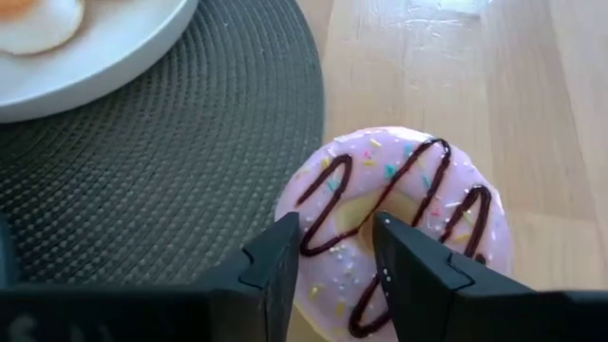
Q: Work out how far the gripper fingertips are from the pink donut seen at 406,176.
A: 1.2 inches
